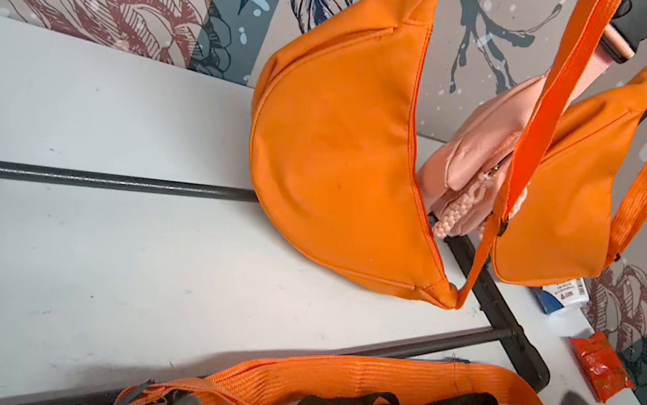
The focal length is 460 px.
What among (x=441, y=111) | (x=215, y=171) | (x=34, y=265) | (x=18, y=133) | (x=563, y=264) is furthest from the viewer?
(x=441, y=111)

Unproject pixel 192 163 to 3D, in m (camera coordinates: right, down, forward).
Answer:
(-0.141, -0.043, 0.530)

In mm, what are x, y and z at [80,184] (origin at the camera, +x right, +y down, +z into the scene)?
(-213, -18, 444)

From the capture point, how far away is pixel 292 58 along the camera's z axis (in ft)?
1.24

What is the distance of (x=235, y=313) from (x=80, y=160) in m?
0.20

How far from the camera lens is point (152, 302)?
40.9 cm

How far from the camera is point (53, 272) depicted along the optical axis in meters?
0.39

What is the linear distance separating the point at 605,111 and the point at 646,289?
419 millimetres

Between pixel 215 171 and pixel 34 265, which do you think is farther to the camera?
pixel 215 171

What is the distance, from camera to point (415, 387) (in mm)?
465

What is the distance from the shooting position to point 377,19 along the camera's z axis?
0.34 m

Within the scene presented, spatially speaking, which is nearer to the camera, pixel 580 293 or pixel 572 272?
pixel 572 272

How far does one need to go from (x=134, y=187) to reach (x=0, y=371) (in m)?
0.18

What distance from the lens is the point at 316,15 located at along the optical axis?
668 millimetres

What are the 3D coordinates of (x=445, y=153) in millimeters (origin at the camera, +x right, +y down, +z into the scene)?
(126, -47, 457)

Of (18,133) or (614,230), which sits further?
(614,230)

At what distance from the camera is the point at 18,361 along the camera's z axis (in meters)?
0.34

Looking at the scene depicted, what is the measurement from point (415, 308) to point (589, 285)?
435 mm

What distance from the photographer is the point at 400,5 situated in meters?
0.34

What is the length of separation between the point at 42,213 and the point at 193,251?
0.404ft

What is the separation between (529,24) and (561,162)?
42.3cm

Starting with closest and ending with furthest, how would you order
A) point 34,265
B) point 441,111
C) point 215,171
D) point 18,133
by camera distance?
point 34,265
point 18,133
point 215,171
point 441,111

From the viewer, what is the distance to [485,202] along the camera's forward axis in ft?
1.47
